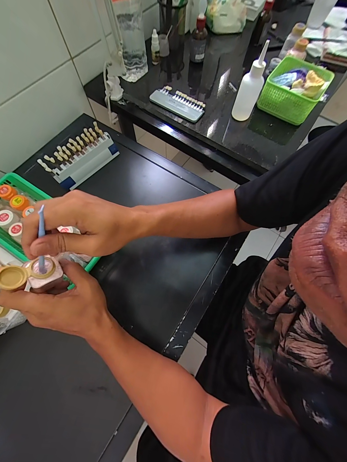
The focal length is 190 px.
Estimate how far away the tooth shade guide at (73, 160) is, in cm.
47.5
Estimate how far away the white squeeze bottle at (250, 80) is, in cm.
42.3
